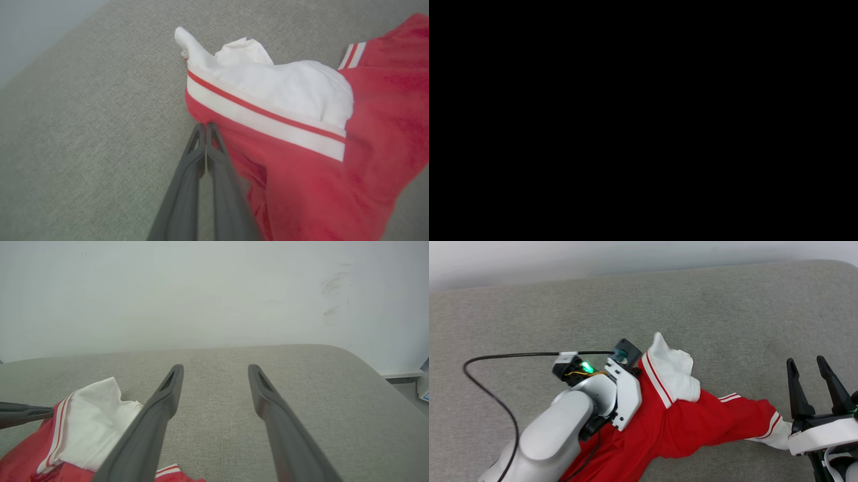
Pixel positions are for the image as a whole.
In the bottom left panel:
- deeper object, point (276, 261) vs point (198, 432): point (276, 261)
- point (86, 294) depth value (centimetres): 51.7
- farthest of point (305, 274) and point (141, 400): point (305, 274)
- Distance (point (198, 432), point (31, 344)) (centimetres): 85.5
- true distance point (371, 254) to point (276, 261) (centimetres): 27.4
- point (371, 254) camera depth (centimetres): 43.6
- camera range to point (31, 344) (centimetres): 63.7
